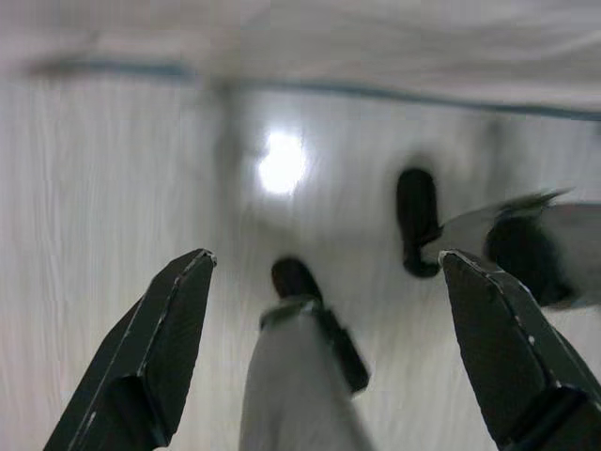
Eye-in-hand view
Question: Estimate depth: point x=350, y=194.
Answer: Somewhere near 665 millimeters.

Question: Camera distance of the floor at x=113, y=188?
Answer: Looks like 628 millimeters.

Question: Find the depth of point x=388, y=309.
Answer: I'd estimate 704 millimeters.

Question: 300 millimeters — is point x=284, y=201 closer than that to the camera? (yes/no)
Answer: No

Question: For this image, determine the depth of point x=262, y=132.
Answer: 630 millimeters or so.

Question: Which of these two is further from the camera: point x=63, y=168, point x=136, y=346?
Answer: point x=63, y=168

